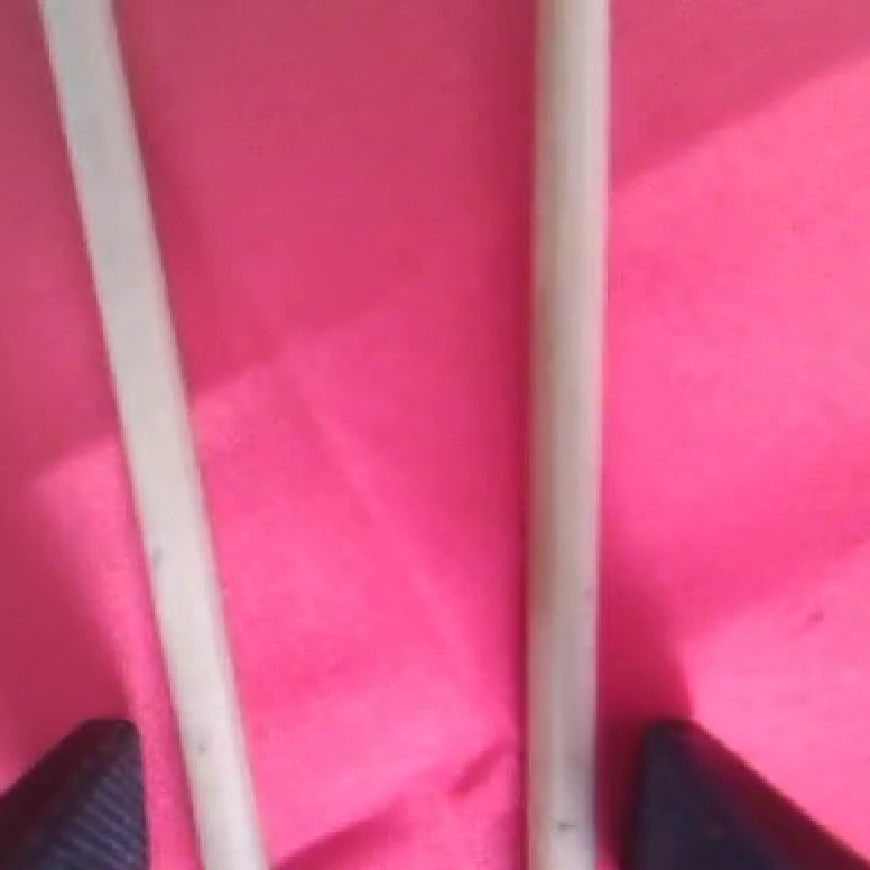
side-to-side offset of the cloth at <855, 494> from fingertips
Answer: 4.7 cm right
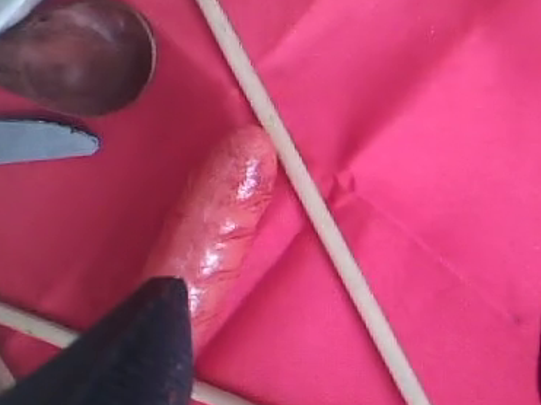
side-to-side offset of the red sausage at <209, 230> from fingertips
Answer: 4.9 cm left
